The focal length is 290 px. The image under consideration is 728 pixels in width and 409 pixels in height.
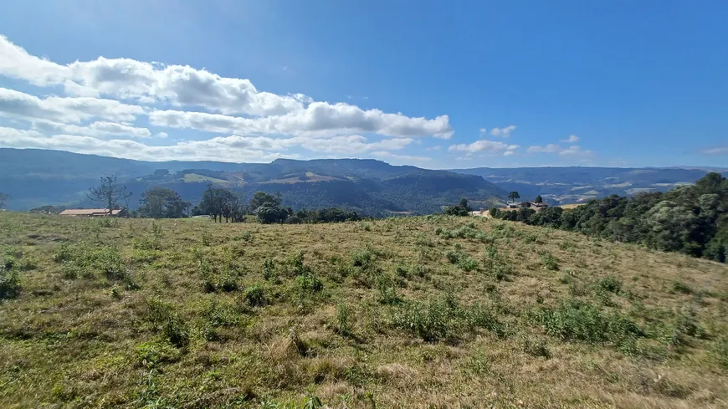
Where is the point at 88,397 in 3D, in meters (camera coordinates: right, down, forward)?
(-4.79, 3.36, 4.96)

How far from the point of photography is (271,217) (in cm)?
6359

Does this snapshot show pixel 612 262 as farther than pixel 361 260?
Yes

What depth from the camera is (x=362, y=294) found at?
468 inches

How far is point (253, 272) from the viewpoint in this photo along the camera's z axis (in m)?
13.2

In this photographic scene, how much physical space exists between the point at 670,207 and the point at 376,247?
241ft

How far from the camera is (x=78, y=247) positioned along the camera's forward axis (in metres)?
14.1

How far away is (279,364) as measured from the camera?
636 centimetres

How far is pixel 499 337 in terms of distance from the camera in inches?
350

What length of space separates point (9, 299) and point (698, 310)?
2521 centimetres

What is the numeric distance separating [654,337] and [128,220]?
3772 cm

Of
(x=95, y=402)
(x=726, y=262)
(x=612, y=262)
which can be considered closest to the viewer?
(x=95, y=402)

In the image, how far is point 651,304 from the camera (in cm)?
1302

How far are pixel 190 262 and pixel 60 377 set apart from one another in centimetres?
840

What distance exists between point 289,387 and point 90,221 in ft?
90.4

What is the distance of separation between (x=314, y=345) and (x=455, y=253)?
13.5 meters

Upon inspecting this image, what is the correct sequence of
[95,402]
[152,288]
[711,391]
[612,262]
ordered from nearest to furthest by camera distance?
1. [95,402]
2. [711,391]
3. [152,288]
4. [612,262]

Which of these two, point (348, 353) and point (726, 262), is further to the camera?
point (726, 262)

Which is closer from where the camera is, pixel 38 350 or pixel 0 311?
pixel 38 350

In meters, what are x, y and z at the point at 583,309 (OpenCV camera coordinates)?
(8.31, 3.96, 10.82)

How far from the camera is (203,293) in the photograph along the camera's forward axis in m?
10.4

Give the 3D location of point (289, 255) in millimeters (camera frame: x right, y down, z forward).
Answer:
(-4244, 2893, 16203)

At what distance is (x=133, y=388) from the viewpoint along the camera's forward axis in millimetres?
5332
